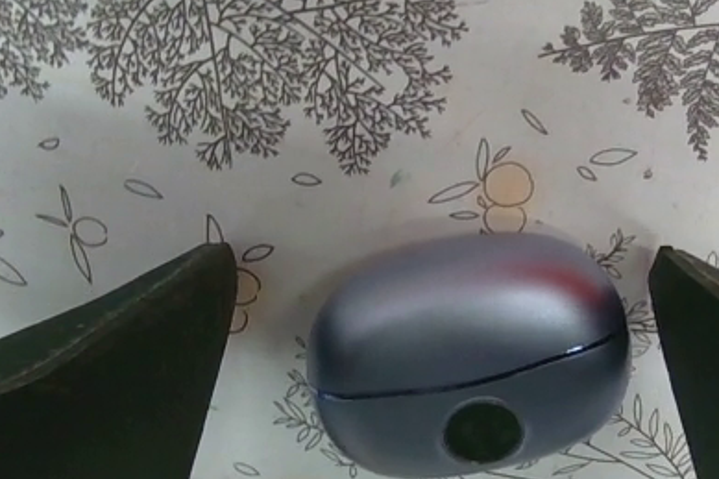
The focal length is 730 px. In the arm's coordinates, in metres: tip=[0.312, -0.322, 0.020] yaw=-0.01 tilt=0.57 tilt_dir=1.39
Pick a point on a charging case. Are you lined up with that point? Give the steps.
Charging case: pixel (470, 352)
Spot straight below the gripper: (442, 266)
Offset right in the image ≈ 0.002 m
Offset up in the image ≈ -0.006 m
Image right, in the arm's axes = (cos(yaw), sin(yaw)) = (cos(-0.01), sin(-0.01)) = (1.000, -0.010)
Image up, in the arm's axes = (-sin(yaw), cos(yaw)) = (0.010, 1.000)
Move = offset right × image right + offset up × image up = 0.002 × (1.000, -0.010) + (-0.006) × (0.010, 1.000) = (0.002, -0.006) m
New position = tip + move = (0.312, -0.322) + (0.002, -0.006) = (0.314, -0.328) m
Length of the move = √(0.002² + (-0.006)²) = 0.006 m
Lined up (within 0.02 m)? 0.006 < 0.02, so yes
